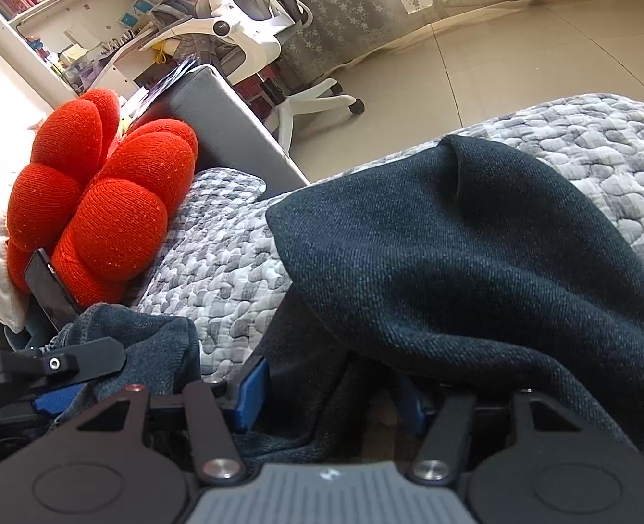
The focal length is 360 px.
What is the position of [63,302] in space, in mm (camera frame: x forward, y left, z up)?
(361, 326, -46)

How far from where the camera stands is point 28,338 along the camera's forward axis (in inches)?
21.92

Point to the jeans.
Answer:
[468,258]

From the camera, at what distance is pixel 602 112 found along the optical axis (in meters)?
0.177

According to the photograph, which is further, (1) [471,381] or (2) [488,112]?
(2) [488,112]

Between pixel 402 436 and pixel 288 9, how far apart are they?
1.251m

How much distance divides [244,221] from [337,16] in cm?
158.9

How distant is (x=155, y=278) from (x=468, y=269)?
1.236 feet

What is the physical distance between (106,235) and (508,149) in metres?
0.402

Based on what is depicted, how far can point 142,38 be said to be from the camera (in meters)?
0.926

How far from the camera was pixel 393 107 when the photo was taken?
1.152m

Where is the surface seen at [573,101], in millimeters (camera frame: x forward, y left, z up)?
(203, -191, 126)

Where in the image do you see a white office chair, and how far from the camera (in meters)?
(252, 32), 0.876 meters

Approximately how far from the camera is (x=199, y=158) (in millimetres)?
597

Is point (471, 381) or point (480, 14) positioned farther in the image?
point (480, 14)

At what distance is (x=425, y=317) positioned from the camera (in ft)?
0.326

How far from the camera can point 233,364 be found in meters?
0.228

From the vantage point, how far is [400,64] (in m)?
1.350

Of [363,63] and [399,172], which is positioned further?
[363,63]
